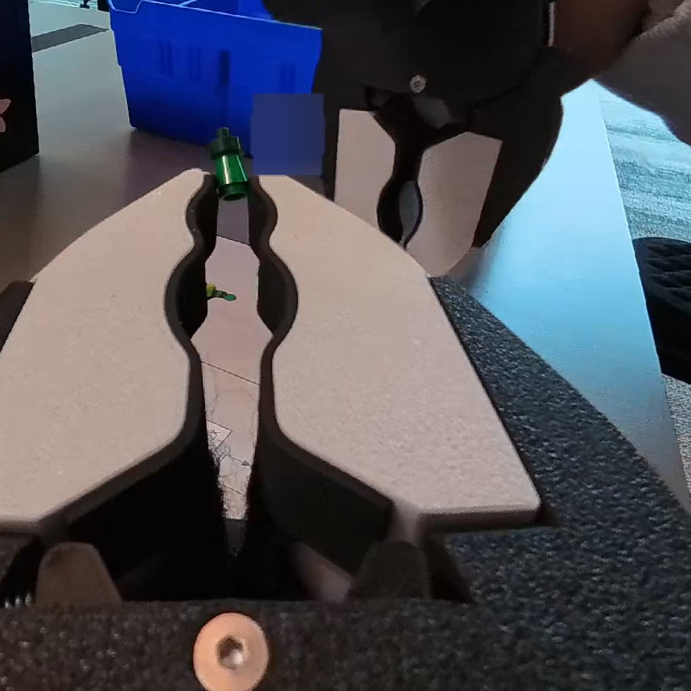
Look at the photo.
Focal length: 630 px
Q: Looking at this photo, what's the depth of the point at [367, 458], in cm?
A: 7.4 cm
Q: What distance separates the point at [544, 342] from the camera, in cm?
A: 31.3 cm
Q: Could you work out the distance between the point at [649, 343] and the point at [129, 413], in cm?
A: 29.7 cm
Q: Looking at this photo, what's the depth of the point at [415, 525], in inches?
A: 2.8 in
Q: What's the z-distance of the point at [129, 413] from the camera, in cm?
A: 7.4 cm
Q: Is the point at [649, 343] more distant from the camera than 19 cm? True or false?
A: True
